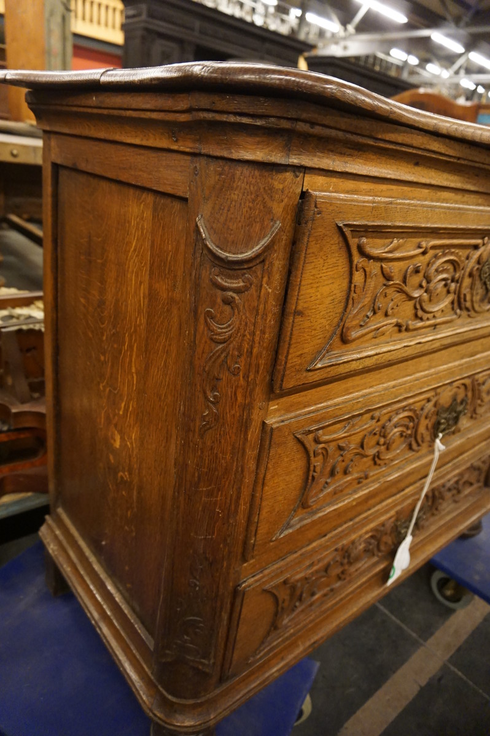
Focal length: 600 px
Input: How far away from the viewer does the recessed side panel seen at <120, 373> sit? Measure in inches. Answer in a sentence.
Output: The z-distance from the camera to the recessed side panel seen at <120, 373> is 30.4 in.
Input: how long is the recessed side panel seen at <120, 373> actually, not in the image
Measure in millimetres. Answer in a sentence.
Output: The true length of the recessed side panel seen at <120, 373>, not its pixel size, is 578 mm.
